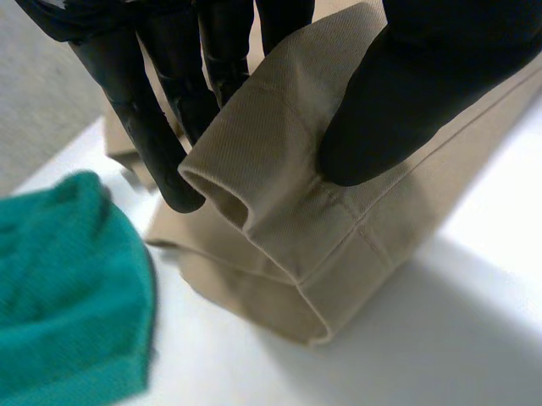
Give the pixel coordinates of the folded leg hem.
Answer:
[272,178]

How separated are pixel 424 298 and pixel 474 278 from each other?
0.026 metres

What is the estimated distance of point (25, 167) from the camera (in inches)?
24.52

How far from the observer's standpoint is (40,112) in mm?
602

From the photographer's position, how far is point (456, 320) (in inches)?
6.14

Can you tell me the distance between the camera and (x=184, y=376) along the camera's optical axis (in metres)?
0.186

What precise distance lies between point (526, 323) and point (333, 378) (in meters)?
0.090

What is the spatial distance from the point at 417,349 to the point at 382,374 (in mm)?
20

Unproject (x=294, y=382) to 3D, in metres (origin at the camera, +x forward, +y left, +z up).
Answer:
(0.165, -0.011, -0.088)

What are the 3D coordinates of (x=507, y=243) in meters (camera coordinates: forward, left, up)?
(0.166, -0.119, -0.019)

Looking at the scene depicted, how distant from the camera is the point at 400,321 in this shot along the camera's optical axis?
0.164 meters

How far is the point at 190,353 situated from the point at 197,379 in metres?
0.015

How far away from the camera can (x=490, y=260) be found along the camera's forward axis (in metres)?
0.165

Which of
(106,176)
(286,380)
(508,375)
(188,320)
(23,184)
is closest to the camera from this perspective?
(508,375)

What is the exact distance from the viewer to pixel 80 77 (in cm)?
61.3

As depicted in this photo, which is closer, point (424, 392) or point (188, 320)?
point (424, 392)

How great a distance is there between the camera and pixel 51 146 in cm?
63.0
